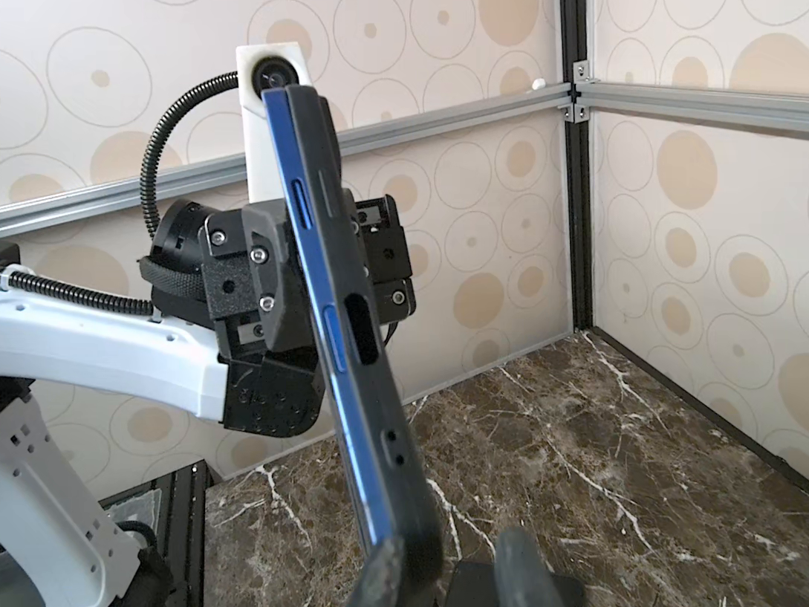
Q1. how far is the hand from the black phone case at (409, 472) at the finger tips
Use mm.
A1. 17 millimeters

